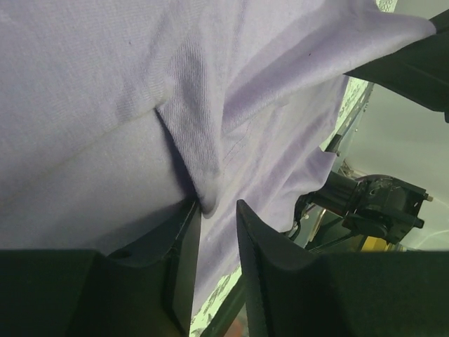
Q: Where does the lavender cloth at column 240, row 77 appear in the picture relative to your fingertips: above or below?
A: above
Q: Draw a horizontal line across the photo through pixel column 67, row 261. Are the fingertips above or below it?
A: above
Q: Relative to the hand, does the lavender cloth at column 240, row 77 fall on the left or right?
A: right
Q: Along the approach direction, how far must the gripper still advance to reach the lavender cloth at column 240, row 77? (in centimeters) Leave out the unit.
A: 4.3
